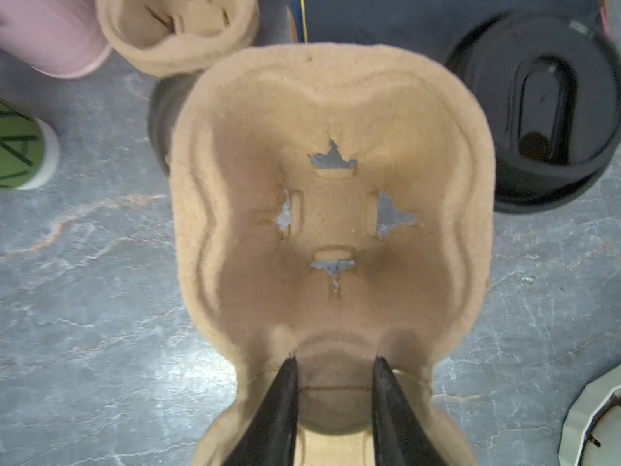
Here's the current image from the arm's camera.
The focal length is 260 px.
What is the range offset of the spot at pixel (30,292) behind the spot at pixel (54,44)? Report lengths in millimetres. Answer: Around 37mm, I think.
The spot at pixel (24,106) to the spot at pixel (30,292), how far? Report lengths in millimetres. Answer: Just about 153mm.
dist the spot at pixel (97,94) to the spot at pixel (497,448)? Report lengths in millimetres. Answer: My estimate is 452mm.
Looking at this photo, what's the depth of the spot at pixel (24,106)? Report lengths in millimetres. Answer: I'd say 250mm.
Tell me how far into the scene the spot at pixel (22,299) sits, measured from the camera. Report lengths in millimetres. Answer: About 249mm from the camera.
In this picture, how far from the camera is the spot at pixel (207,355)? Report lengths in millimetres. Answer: Around 236mm.
